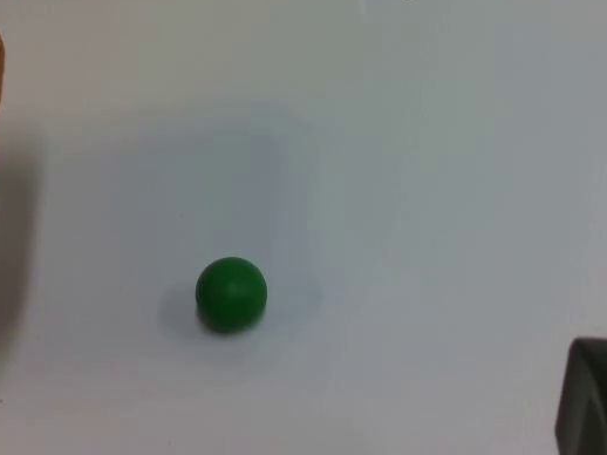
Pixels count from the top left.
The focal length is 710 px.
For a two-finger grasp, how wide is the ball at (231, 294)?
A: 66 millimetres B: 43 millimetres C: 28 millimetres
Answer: B
